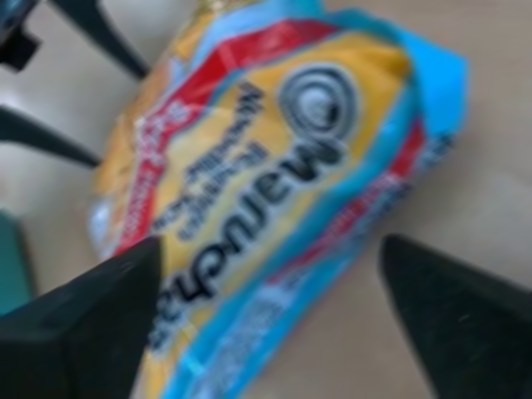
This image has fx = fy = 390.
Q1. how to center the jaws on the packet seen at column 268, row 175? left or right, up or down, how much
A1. Left by 0.3 centimetres, up by 2.0 centimetres.

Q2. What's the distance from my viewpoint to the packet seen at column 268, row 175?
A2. 10.9 centimetres.

